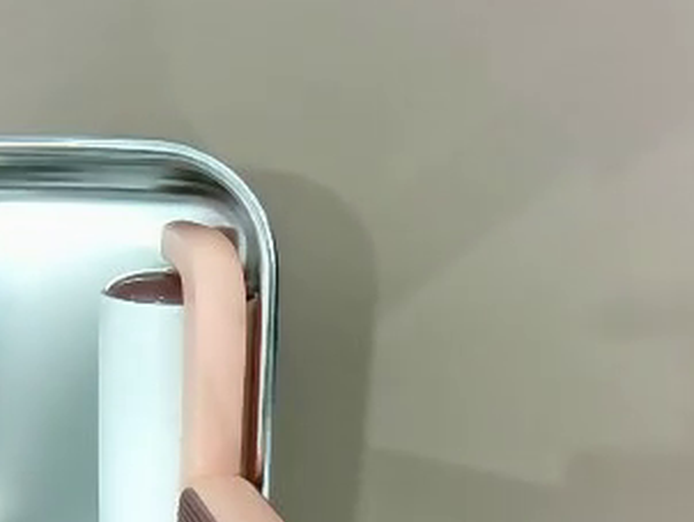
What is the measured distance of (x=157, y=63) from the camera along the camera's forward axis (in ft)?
0.796

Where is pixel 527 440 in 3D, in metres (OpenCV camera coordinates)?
(0.058, 0.055, 0.255)

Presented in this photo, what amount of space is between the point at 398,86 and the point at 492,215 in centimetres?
4.7

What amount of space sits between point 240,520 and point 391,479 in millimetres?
107

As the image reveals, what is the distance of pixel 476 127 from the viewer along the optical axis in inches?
9.69

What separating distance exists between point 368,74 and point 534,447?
12.4 centimetres

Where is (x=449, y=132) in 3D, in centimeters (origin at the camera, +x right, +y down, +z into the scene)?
(3.1, -3.8, 24.6)

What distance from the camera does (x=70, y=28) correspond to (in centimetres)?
24.1

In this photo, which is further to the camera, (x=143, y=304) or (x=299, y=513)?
(x=299, y=513)

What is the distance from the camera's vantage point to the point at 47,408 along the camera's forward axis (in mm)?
251

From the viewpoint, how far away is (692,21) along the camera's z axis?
0.244 metres

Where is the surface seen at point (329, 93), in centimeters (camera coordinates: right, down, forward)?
(-0.4, -5.0, 24.4)

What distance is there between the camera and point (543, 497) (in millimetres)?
257

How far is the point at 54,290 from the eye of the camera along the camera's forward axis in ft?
0.811

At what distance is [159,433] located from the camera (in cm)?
19.5

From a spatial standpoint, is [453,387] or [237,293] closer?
[237,293]

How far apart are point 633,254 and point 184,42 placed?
150 mm

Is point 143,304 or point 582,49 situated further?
point 582,49

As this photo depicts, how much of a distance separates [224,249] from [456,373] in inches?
3.80

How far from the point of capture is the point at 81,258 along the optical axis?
0.246 m

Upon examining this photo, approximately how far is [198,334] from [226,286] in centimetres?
1.2
